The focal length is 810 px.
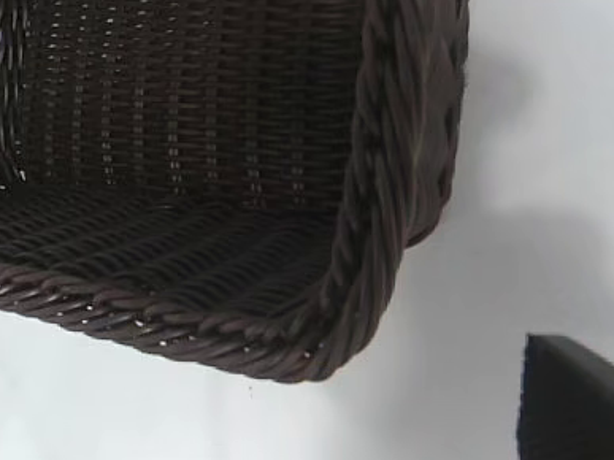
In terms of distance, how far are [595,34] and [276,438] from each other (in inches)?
7.19

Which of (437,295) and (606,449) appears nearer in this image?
(606,449)

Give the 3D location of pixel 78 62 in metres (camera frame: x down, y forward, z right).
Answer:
(-0.082, 0.386, -0.111)

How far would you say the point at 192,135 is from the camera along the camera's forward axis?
0.34 meters

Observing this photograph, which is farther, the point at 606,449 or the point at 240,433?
the point at 240,433

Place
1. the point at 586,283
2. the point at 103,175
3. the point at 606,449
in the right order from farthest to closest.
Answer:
1. the point at 103,175
2. the point at 586,283
3. the point at 606,449

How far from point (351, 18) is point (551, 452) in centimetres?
23.2

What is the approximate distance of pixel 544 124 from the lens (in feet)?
0.93

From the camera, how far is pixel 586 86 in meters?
0.28

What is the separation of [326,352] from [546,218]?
0.12m

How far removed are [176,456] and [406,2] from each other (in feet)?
0.73

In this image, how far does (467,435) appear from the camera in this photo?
11.02 inches

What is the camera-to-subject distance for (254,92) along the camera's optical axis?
1.092 feet

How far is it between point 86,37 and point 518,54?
20.7cm

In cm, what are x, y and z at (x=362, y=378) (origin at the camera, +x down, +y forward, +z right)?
(5.3, 30.0, 2.0)

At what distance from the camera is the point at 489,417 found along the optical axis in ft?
0.91

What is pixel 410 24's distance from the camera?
0.17 m

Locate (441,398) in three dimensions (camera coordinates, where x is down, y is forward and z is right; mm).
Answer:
(57, 285, 45)

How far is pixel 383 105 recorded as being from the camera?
6.95 inches

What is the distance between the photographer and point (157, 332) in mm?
206

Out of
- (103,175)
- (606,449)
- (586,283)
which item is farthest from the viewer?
(103,175)

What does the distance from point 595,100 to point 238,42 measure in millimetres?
144
